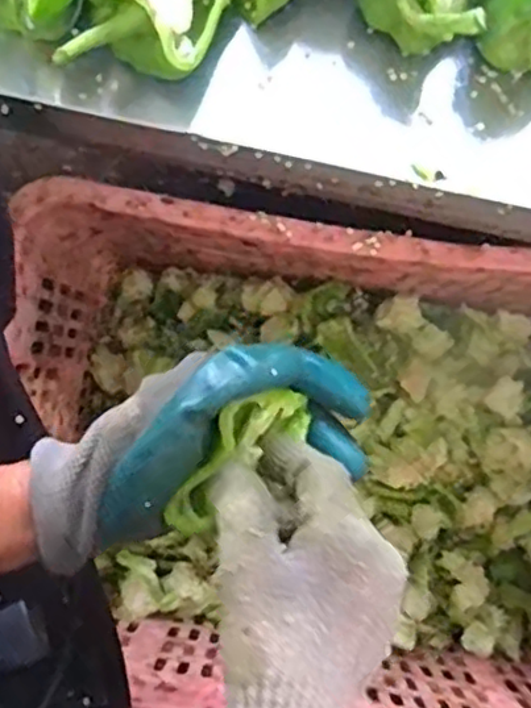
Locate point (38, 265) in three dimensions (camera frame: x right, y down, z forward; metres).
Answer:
(-0.164, -0.064, 0.557)

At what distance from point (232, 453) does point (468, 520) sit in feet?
1.21

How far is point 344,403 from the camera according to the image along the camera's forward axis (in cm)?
40.3

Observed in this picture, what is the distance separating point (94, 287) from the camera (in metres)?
0.68

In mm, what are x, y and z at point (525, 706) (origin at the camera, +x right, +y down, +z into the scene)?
(196, 267, 591)

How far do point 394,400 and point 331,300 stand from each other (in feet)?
0.34

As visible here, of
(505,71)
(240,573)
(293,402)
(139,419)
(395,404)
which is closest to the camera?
(240,573)

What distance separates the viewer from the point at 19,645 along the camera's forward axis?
1.169 ft

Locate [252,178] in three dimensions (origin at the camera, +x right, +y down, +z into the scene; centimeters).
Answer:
(-0.9, -11.3, 49.9)

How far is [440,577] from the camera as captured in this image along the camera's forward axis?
2.238ft

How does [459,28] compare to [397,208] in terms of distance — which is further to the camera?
[397,208]

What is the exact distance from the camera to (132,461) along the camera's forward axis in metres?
0.35

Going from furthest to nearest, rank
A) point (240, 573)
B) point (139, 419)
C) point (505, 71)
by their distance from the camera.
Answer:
1. point (505, 71)
2. point (139, 419)
3. point (240, 573)

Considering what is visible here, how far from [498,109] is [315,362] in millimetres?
204

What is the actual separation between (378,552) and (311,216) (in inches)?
10.03

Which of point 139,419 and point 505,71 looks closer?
point 139,419

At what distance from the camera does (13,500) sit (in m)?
0.35

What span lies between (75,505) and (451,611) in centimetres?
43.6

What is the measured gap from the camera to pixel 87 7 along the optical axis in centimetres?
45.2

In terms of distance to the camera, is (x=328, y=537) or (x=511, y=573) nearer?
(x=328, y=537)

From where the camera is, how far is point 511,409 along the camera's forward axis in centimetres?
68.2

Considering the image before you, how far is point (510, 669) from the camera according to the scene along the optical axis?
66.4cm

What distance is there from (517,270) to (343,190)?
5.17 inches
